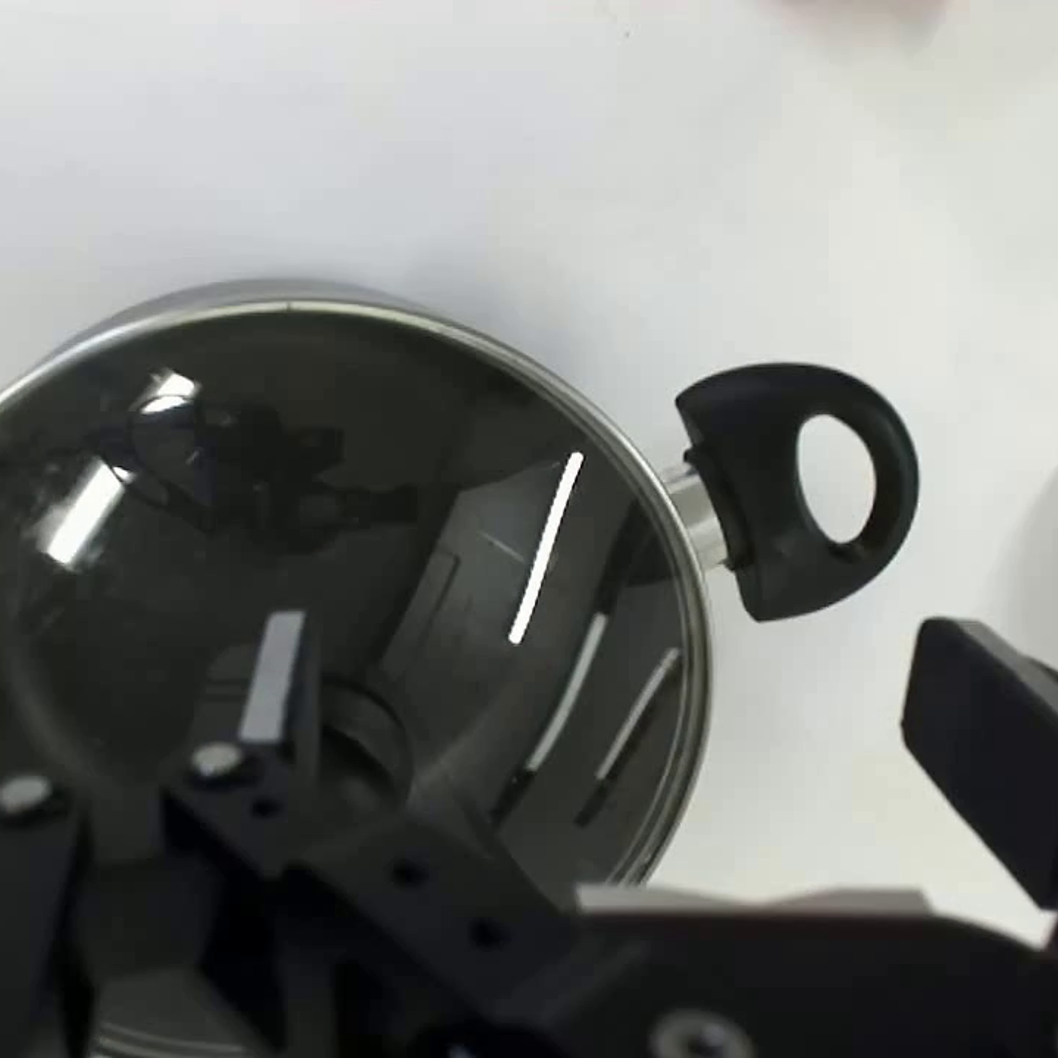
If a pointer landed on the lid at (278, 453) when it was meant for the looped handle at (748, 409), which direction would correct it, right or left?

right

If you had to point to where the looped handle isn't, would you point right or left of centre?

left

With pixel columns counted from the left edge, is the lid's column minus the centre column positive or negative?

negative

